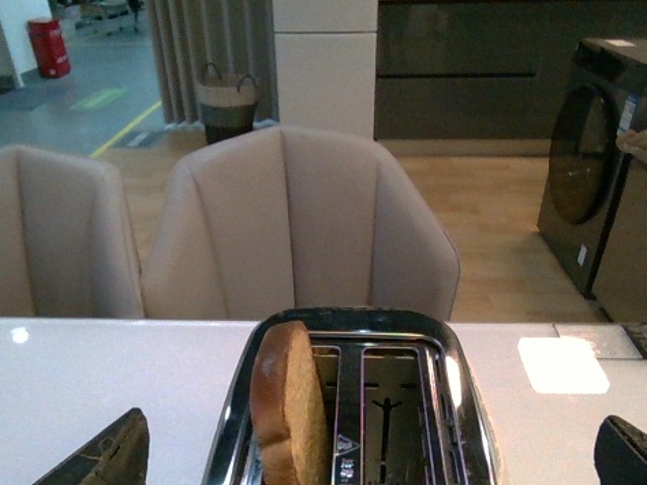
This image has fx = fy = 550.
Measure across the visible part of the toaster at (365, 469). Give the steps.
Physical span ≈ 15.1 cm
Opposite edges: (205, 469), (493, 469)
Apparent span = 493 − 205 = 288 px
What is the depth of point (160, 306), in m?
0.79
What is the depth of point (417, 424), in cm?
37.6
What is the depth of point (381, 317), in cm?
39.8
